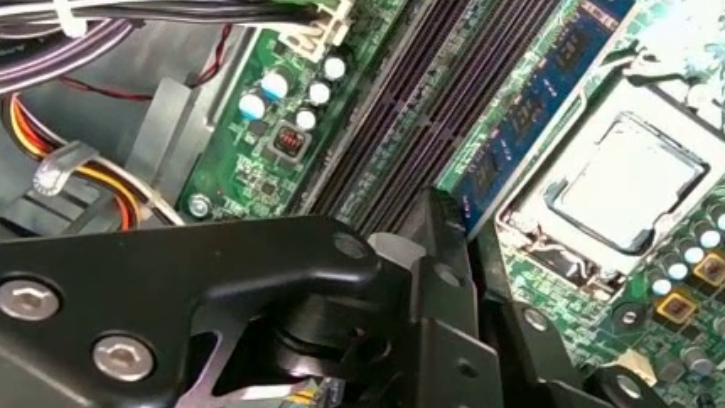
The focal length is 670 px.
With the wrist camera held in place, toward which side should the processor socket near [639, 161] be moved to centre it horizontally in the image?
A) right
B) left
B

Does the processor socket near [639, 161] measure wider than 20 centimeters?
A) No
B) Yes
A

